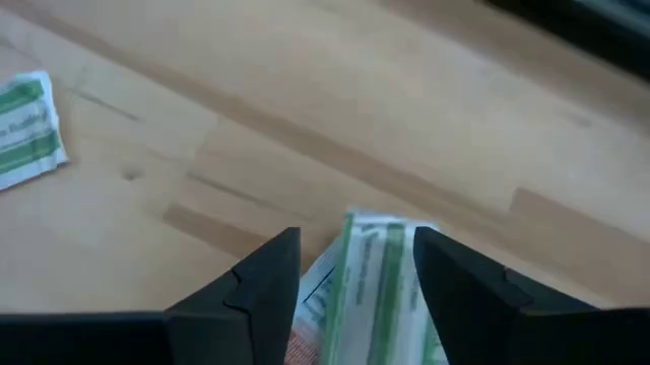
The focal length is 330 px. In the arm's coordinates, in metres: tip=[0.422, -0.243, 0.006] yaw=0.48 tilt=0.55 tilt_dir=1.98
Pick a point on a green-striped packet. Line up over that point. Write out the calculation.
Green-striped packet: at (375, 289)
Going straight down, the gripper lands at: (358, 239)
Error right in the image ≈ 0.006 m
Error up in the image ≈ -0.018 m
Image right, in the arm's axes = (cos(yaw), sin(yaw)) = (cos(0.48), sin(0.48)) = (0.887, 0.462)
Image up, in the arm's axes = (-sin(yaw), cos(yaw)) = (-0.462, 0.887)
Move = error right × image right + error up × image up = 0.006 × (0.887, 0.462) + (-0.018) × (-0.462, 0.887) = (0.014, -0.013) m
Target = tip + move = (0.422, -0.243) + (0.014, -0.013) = (0.436, -0.256) m
Length of the move = √(0.014² + (-0.013)²) = 0.019 m
Lined up to begin with (within 0.02 m)? 0.019 < 0.02, so yes
